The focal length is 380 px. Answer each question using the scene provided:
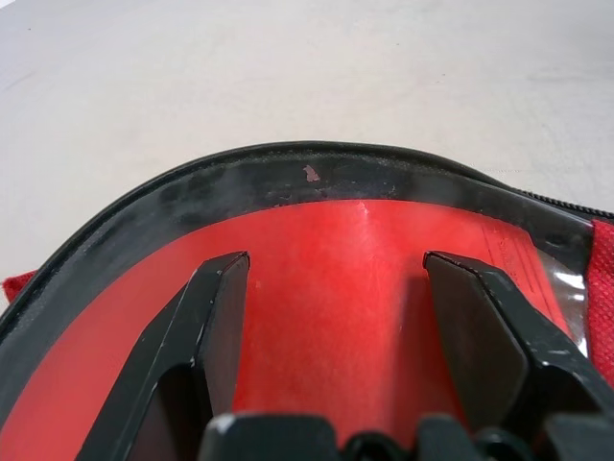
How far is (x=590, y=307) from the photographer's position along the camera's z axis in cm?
9.8

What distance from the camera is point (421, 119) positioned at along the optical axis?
0.168 m

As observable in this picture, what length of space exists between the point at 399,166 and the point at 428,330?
2.30 inches

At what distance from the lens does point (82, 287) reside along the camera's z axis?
0.121 metres

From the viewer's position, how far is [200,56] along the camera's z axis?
0.771 ft

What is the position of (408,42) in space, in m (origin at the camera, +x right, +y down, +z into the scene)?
(0.059, -0.111, 0.216)

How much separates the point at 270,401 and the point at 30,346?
0.244ft

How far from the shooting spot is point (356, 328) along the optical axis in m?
0.100

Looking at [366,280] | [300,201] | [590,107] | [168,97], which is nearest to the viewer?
[366,280]

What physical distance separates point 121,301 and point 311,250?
0.061 meters

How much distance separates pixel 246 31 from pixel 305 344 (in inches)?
8.96

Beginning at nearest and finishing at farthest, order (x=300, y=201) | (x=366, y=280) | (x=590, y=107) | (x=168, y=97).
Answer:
(x=366, y=280), (x=300, y=201), (x=590, y=107), (x=168, y=97)

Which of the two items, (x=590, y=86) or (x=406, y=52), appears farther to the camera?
(x=406, y=52)

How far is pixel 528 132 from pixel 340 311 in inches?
4.64

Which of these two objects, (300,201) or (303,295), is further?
(300,201)

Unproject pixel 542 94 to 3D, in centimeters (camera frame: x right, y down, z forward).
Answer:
(10.9, -6.5, 17.2)

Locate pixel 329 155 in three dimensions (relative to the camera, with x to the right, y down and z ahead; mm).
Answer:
(9, -29, 138)

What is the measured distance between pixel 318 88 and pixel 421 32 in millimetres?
82

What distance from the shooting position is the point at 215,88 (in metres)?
0.207

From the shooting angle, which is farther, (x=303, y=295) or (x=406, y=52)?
(x=406, y=52)

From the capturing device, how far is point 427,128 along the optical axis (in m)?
0.164

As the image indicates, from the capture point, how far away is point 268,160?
13.9 cm

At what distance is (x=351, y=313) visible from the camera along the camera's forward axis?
103mm
